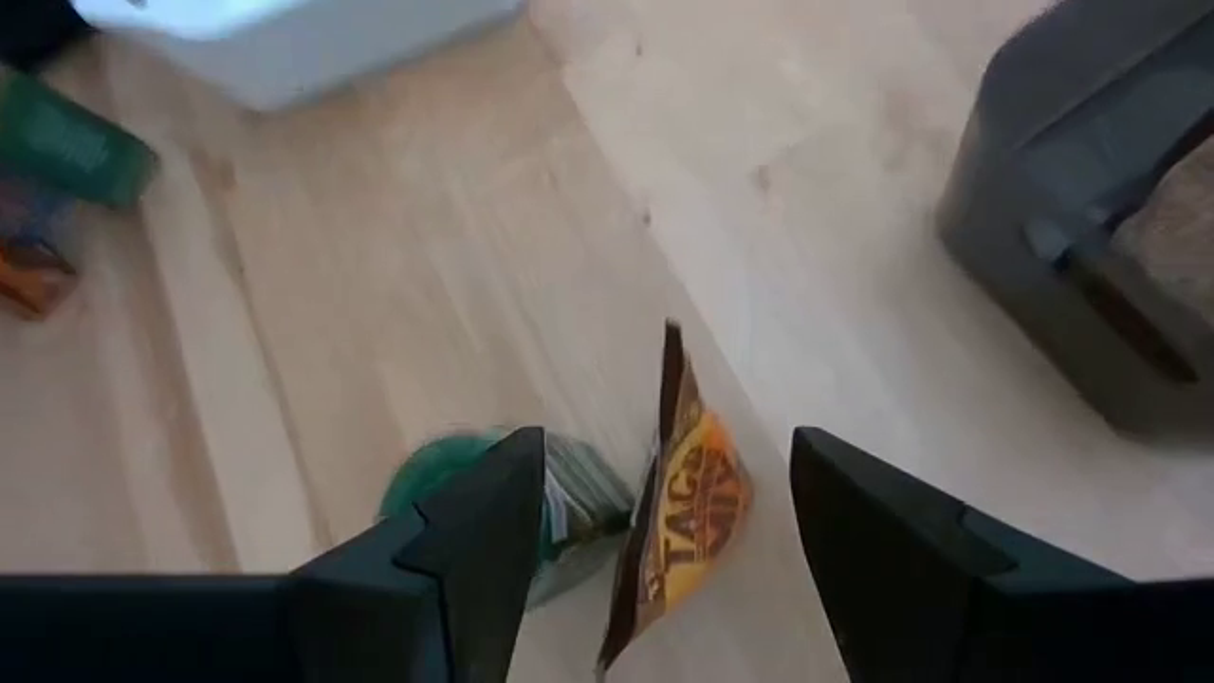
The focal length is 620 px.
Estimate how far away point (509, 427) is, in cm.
26.1
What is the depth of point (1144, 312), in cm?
15.7
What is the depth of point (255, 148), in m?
0.33
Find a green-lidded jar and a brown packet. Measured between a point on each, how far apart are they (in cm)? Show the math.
Green-lidded jar: at (65, 148), depth ≈ 30.4 cm
Brown packet: at (693, 505), depth ≈ 16.9 cm
Offset across the image ≈ 32.7 cm
Depth offset = 30.4 - 16.9 = 13.5 cm
Total distance = sqrt(offset across the image^2 + depth offset^2) = sqrt(32.7^2 + 13.5^2) = 35.4 cm
